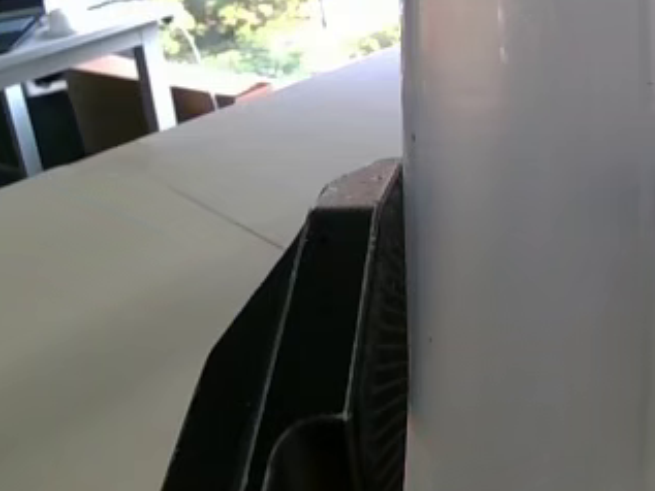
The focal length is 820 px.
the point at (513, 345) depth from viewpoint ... 8 cm
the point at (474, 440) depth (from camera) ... 9 cm
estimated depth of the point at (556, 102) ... 7 cm
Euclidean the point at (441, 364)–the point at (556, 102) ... 3 cm
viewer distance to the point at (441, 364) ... 9 cm
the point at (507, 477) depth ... 9 cm
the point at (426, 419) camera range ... 9 cm
